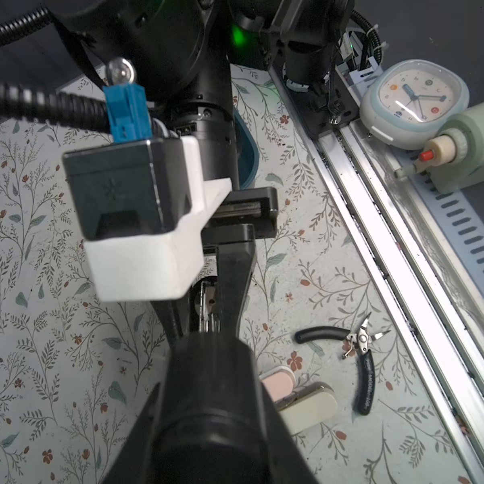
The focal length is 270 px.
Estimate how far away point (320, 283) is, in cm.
33.3
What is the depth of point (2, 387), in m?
0.41
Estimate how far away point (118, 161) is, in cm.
7.4
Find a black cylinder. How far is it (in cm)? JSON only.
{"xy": [210, 427], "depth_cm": 5.7}
